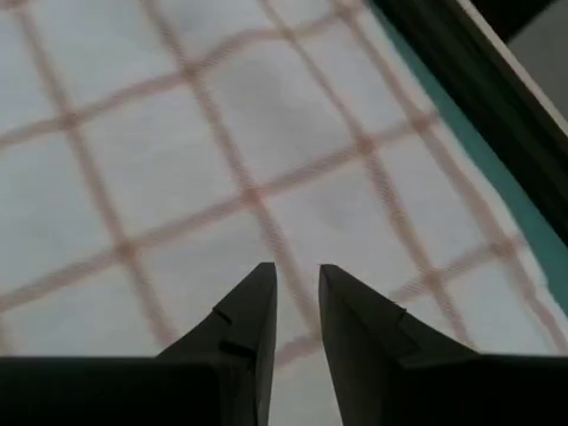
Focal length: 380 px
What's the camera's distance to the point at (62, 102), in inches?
Approximately 6.9in
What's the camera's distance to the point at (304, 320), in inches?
Approximately 6.6in
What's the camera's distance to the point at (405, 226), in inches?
Approximately 7.2in
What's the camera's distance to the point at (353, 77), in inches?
Approximately 7.7in
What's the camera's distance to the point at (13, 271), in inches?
Approximately 6.2in
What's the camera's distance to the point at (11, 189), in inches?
Approximately 6.5in
